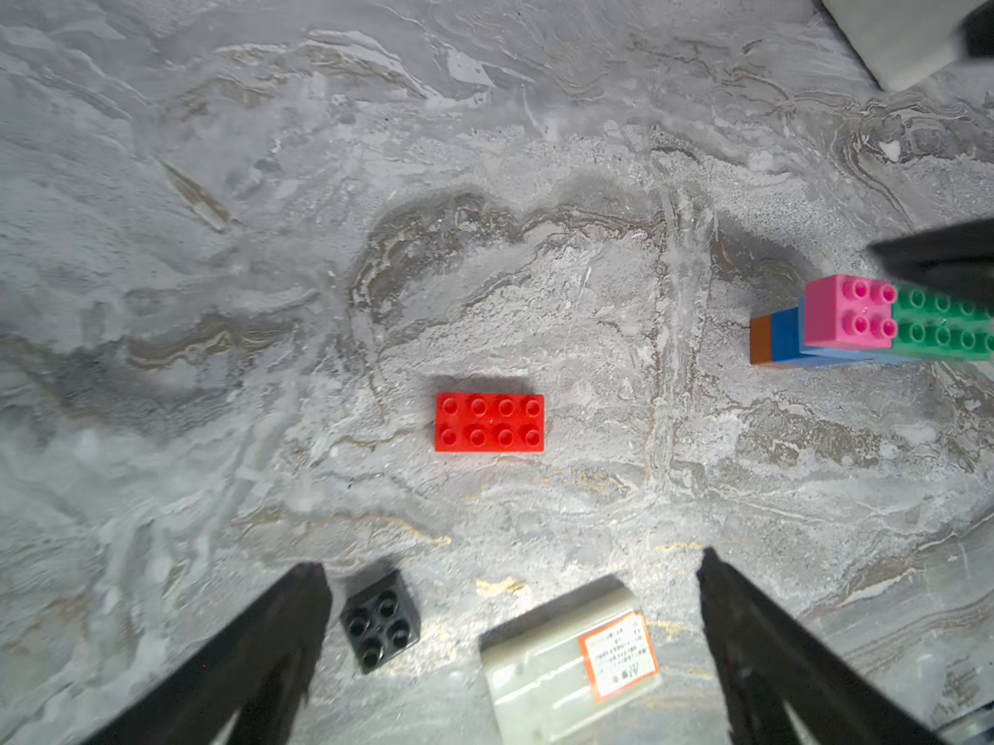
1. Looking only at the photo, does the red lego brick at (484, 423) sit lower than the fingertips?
no
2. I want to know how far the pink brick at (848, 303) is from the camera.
8.0 in
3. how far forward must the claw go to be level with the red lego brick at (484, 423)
5.3 in
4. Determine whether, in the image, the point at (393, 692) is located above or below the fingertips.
below
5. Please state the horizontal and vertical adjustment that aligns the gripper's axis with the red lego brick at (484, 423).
0.7 in to the left; 2.1 in down
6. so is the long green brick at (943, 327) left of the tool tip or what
no
